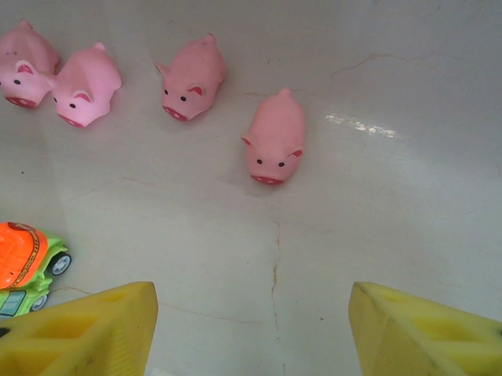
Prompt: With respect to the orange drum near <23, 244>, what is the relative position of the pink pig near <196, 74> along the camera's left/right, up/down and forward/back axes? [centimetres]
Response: right 7.7 centimeters / up 8.9 centimeters / forward 2.5 centimeters

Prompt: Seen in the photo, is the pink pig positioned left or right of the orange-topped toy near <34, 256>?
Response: right

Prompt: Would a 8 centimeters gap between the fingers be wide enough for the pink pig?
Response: yes

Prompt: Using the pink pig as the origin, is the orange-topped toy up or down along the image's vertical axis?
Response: down

